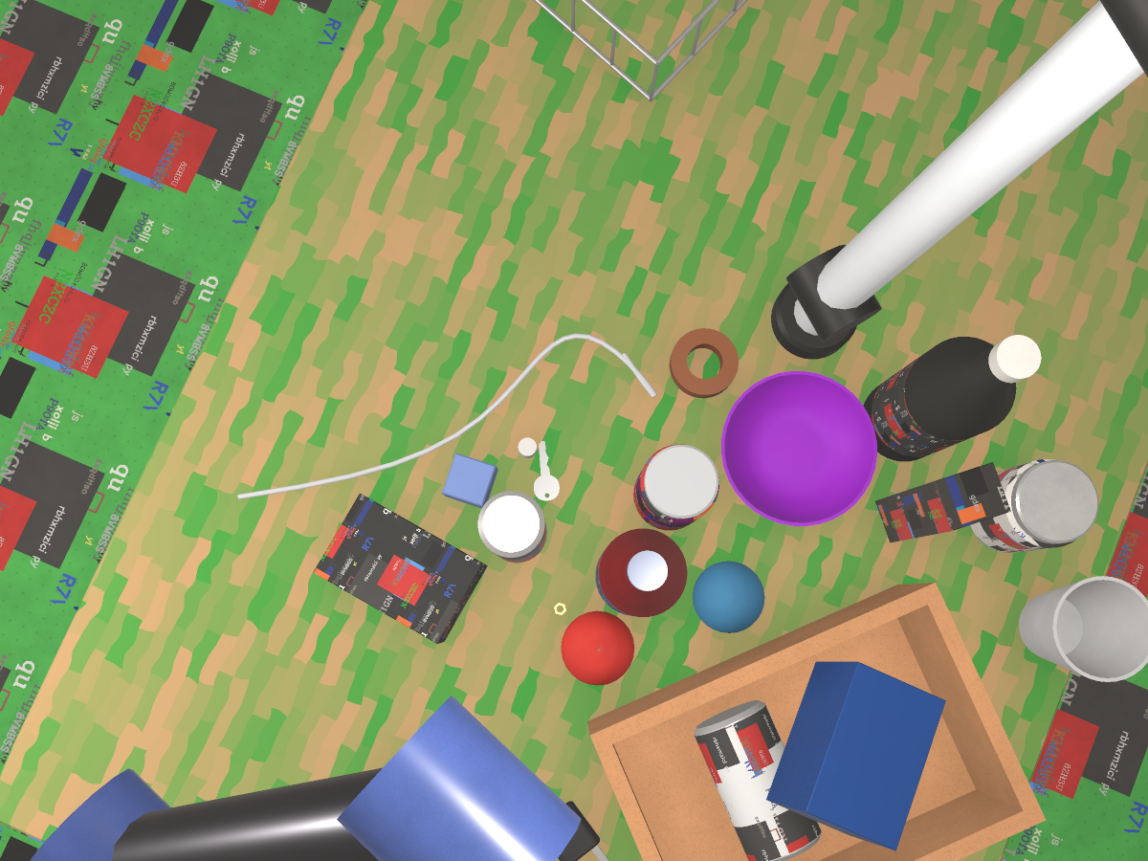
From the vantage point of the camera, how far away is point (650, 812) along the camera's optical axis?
111.8 centimetres

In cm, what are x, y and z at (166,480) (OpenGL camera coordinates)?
(-36.4, -4.5, -115.7)

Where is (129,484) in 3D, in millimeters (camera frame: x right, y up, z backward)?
(-637, -77, -1854)

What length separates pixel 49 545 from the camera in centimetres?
184.1

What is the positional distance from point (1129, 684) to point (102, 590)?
1397mm

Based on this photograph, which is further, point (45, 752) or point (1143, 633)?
point (45, 752)

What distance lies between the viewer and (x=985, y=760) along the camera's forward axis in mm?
1051

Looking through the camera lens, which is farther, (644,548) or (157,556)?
(157,556)

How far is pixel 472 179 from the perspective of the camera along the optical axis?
119.6 cm

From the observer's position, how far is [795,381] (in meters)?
1.144

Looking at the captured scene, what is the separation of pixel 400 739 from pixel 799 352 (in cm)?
49.0

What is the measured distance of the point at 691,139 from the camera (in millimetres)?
1202

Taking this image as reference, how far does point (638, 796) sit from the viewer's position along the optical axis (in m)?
1.120

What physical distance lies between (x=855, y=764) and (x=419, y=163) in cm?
65.2

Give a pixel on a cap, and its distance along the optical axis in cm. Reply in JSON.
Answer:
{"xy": [527, 448], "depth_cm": 114.5}

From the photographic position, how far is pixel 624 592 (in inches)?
39.30

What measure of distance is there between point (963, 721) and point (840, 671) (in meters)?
0.131

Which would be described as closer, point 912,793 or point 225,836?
point 225,836
